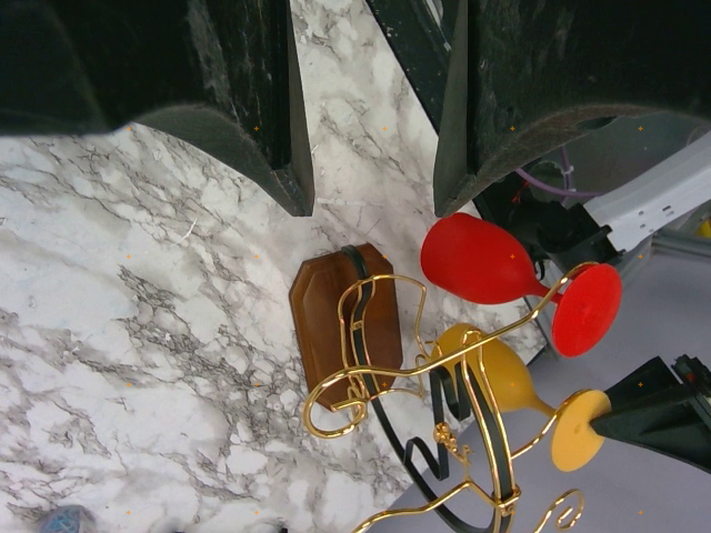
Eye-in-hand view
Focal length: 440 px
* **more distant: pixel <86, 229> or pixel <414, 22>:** pixel <414, 22>
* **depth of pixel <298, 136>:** 0.114 meters
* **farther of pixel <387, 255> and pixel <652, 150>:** pixel <652, 150>
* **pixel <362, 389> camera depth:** 0.556 meters
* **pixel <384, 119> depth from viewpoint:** 0.514 meters
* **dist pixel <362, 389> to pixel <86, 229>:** 0.358 meters
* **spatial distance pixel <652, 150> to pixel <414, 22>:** 0.506 meters
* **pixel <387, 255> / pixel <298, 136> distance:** 0.456 meters
